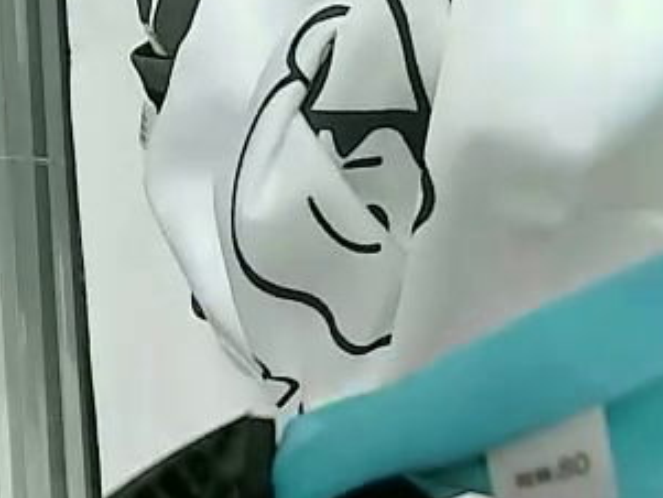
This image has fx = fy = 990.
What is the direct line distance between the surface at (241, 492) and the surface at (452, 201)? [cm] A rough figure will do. roughly 12 cm
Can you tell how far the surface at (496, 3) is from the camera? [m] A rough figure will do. Estimated at 0.21 m.
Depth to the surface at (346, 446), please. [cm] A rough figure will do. 12 cm, roughly.
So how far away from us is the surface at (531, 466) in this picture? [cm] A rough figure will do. That's 12 cm.
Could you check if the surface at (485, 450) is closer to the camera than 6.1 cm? Nope
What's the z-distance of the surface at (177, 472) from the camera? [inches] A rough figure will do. It's about 5 in away.
